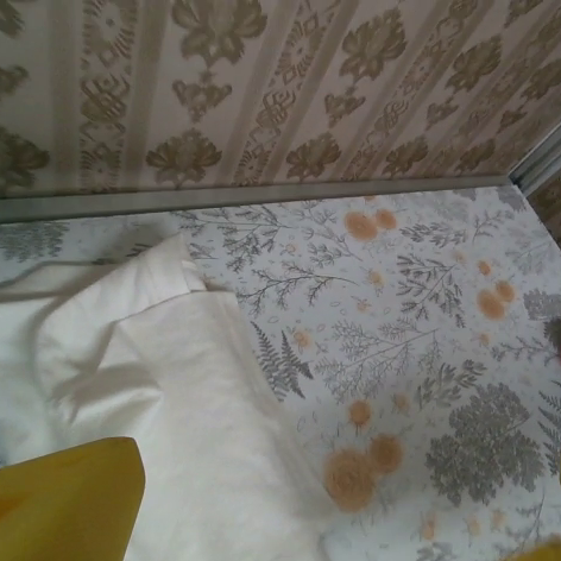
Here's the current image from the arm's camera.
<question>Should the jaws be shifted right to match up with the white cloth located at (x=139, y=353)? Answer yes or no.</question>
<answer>no</answer>
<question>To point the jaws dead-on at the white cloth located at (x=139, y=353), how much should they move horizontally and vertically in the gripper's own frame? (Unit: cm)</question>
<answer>15.1 cm to the left; 11.9 cm down</answer>
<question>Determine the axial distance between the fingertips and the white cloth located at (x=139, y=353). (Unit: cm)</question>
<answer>21.1 cm</answer>
